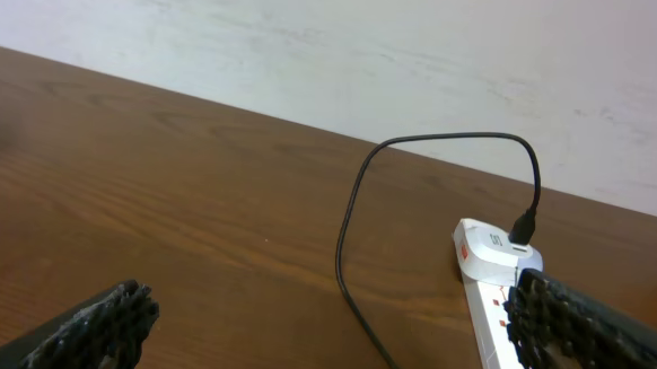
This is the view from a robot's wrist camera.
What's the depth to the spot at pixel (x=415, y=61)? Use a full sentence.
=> From the lens, the spot at pixel (x=415, y=61) is about 0.524 m away.
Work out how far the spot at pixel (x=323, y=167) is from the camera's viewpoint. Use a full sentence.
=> The distance between the lens and the spot at pixel (x=323, y=167) is 0.502 m.
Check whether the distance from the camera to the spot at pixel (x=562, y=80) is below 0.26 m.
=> no
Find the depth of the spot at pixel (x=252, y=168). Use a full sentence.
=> The spot at pixel (x=252, y=168) has a depth from the camera of 0.465 m.
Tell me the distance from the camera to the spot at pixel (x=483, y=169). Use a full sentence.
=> From the viewpoint of this photo, the spot at pixel (x=483, y=169) is 0.592 m away.
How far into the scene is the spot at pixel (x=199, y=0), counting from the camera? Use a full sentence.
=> Looking through the camera, the spot at pixel (x=199, y=0) is about 0.541 m away.
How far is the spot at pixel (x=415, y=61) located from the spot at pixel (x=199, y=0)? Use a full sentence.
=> The distance separating the spot at pixel (x=415, y=61) and the spot at pixel (x=199, y=0) is roughly 0.338 m.
